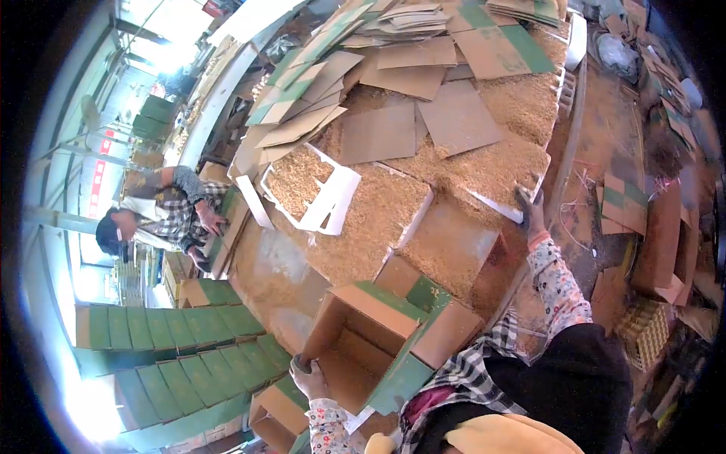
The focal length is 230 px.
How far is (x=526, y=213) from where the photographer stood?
0.432m

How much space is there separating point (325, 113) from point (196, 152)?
2055 mm

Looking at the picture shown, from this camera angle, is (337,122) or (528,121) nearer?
(528,121)

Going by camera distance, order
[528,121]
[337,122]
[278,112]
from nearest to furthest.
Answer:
1. [528,121]
2. [278,112]
3. [337,122]

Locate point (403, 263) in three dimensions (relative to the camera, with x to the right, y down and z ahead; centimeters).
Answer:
(5.8, 8.0, 57.3)

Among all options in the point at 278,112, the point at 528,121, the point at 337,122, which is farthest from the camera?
the point at 337,122

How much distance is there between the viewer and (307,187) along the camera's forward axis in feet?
1.763

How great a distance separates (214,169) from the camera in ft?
6.818

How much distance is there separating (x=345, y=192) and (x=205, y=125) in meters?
2.107

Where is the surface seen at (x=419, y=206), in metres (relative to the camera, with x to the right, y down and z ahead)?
(0.098, -0.060, 0.579)

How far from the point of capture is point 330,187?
549mm

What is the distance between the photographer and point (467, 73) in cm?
54.3

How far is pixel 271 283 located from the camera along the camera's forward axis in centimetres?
85.7

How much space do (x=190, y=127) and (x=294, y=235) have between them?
207.6 cm

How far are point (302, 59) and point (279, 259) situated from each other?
33.49 inches

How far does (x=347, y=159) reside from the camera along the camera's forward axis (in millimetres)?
662

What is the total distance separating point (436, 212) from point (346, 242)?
26.6 centimetres

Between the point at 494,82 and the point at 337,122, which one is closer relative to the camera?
the point at 494,82

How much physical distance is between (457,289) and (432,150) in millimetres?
366

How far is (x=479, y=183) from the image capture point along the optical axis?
0.504 m

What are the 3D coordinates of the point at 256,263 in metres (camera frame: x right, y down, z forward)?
(-0.532, 0.139, 0.891)

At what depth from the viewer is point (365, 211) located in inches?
24.60
